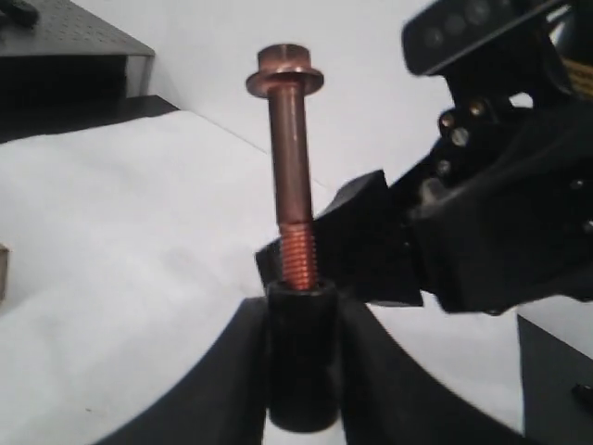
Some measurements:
Q: the spot at 536,124 further than 70 millimetres from cam
(yes/no)
A: Yes
Q: Range to the spot at 549,229, in mm?
A: ~146 millimetres
Q: Does the spot at 68,14 appear deeper in the image than the copper bolt at 289,158? (yes/no)
A: Yes
